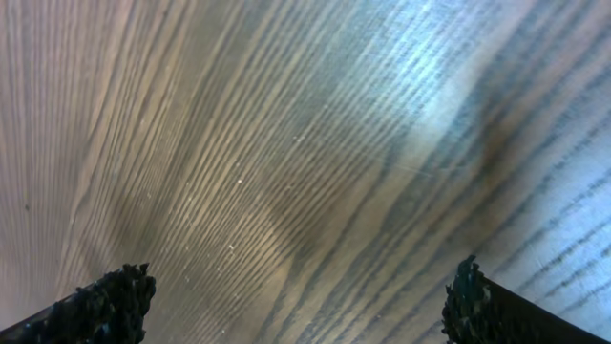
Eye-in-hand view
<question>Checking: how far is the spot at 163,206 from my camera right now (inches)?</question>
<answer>7.8 inches</answer>
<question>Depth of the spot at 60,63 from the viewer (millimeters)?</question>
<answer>210 millimeters</answer>
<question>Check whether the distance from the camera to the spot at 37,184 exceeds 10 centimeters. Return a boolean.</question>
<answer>true</answer>
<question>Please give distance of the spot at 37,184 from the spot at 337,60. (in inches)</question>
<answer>11.8 inches</answer>
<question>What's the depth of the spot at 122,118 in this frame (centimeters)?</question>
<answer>19.5 centimeters</answer>
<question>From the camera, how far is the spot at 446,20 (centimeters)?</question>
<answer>10.3 centimeters</answer>
